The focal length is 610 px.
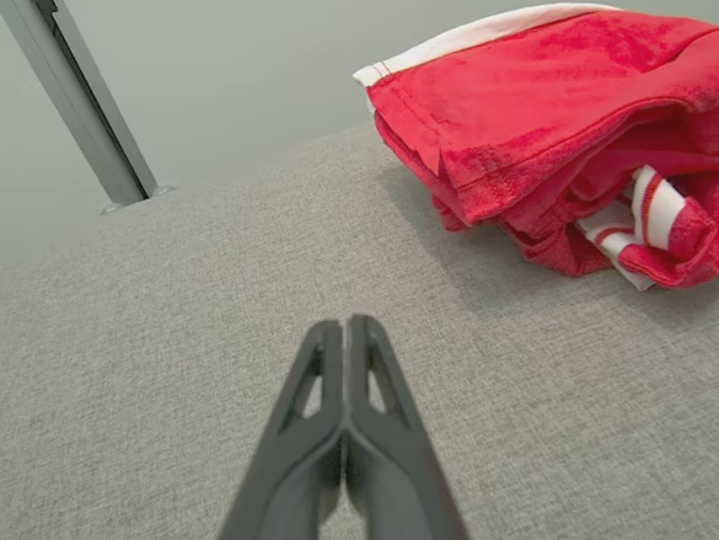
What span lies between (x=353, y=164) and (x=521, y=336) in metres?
0.20

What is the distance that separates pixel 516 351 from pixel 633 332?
0.140 ft

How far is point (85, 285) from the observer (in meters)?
0.36

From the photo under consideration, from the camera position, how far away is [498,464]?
196 millimetres

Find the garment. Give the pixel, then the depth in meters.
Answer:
(653, 123), 0.219 meters

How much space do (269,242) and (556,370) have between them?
0.577 feet

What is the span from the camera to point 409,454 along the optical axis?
7.6 cm

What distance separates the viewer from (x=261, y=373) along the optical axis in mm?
251

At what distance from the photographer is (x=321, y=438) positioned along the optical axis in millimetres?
79

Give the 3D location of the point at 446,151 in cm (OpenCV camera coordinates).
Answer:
(3.2, -4.3, 22.4)

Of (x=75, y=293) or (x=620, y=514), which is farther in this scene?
(x=75, y=293)

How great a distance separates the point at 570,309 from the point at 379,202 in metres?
0.14

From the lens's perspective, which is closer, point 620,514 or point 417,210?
point 620,514

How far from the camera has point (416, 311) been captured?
0.26m

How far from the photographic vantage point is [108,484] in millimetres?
223

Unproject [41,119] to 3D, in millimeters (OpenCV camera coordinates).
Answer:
(-388, -182, 724)

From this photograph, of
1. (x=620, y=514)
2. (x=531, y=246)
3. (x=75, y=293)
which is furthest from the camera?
(x=75, y=293)

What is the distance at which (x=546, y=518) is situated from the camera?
0.18m
